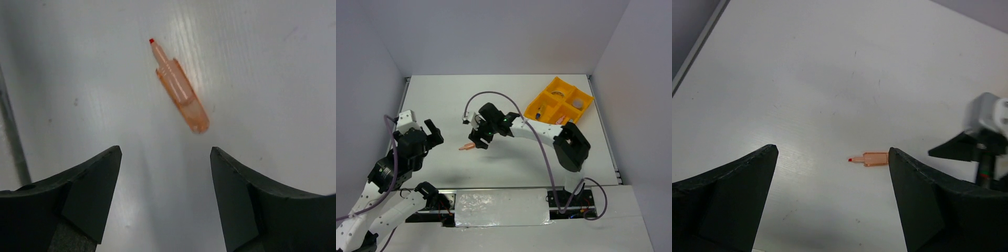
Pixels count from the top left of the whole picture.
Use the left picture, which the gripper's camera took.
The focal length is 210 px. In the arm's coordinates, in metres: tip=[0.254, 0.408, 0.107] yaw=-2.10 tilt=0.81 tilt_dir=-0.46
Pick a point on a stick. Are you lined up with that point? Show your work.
Stick: pixel (181, 90)
Going straight down, the gripper lands at: (173, 135)
Error right in the image ≈ 0.010 m
Error up in the image ≈ 0.050 m
Image right, in the arm's axes = (cos(yaw), sin(yaw)) = (cos(-2.10), sin(-2.10)) = (-0.505, -0.863)
Image up, in the arm's axes = (-sin(yaw), cos(yaw)) = (0.863, -0.505)
Move = error right · image right + error up · image up = 0.010 · (-0.505, -0.863) + 0.050 · (0.863, -0.505) = (0.038, -0.034) m
New position = tip + move = (0.254, 0.408) + (0.038, -0.034) = (0.292, 0.374) m
Length of the move = √(0.038² + (-0.034)²) = 0.051 m
Lined up (within 0.02 m)? 0.051 ≥ 0.02, so no
